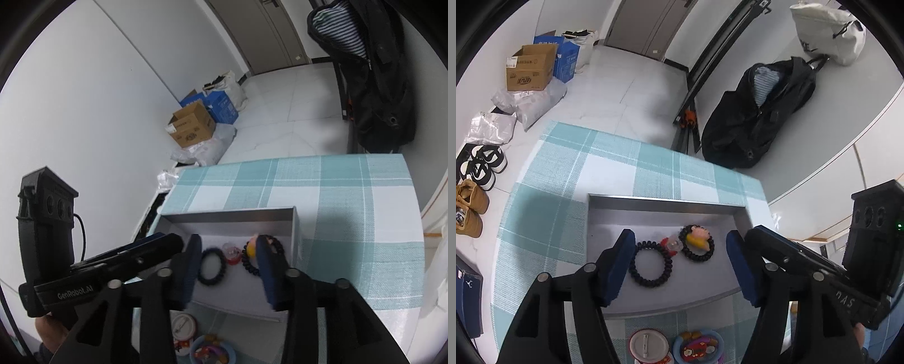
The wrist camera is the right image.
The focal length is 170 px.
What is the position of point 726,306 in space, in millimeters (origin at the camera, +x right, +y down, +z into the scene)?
(63, 154, 187)

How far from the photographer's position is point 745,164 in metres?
0.52

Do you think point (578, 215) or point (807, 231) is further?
point (807, 231)

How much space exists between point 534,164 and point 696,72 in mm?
2057

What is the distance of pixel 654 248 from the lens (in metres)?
0.19

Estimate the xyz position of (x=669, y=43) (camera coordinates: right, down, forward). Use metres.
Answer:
(-0.134, -1.901, 1.620)

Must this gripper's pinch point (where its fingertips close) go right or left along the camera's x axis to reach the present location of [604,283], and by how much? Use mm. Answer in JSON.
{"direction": "left", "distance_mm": 34}

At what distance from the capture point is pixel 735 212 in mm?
221

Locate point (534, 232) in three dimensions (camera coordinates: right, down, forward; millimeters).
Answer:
(-154, 45, 130)

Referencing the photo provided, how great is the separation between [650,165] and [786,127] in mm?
459

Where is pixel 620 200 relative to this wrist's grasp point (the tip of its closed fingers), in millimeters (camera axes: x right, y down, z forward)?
(-51, -26, 12)

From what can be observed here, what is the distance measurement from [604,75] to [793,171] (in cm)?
148.2

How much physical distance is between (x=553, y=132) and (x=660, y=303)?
27.4cm

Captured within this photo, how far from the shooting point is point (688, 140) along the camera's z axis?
1.03 meters

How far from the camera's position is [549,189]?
6.38 inches

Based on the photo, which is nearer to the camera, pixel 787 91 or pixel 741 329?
pixel 741 329

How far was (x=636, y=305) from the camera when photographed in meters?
0.14

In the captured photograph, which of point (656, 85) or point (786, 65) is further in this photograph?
point (656, 85)

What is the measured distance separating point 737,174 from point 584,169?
291 mm

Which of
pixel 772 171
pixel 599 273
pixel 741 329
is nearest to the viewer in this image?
pixel 599 273

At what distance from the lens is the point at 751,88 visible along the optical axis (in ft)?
1.14

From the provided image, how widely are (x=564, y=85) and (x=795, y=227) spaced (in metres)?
1.51

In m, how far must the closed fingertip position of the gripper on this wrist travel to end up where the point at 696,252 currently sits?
0.10

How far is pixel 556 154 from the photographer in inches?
7.38

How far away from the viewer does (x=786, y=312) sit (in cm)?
4.3

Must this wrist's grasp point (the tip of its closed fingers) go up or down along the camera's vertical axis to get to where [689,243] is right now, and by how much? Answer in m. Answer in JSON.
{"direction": "down", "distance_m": 0.031}

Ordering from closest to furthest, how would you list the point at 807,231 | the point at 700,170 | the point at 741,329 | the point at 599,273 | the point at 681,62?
the point at 599,273 < the point at 741,329 < the point at 700,170 < the point at 807,231 < the point at 681,62
